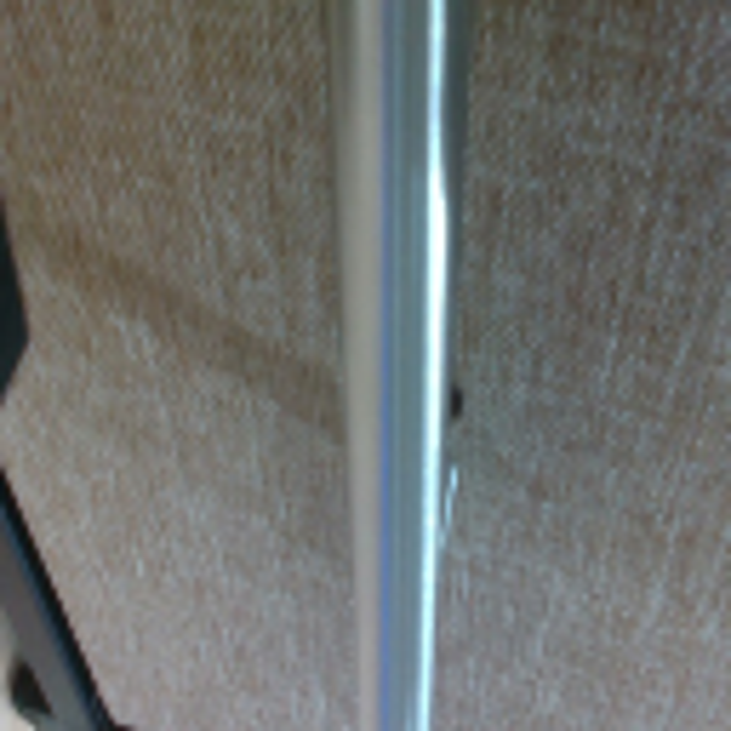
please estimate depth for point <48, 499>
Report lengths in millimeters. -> Approx. 165 millimeters.
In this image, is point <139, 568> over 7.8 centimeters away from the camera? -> Yes.
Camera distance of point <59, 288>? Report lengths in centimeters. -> Approx. 12.6 centimeters.
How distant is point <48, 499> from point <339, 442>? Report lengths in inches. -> Approx. 3.1 inches.
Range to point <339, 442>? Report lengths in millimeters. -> Approx. 127 millimeters.
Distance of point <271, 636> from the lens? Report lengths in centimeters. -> Approx. 17.0 centimeters.
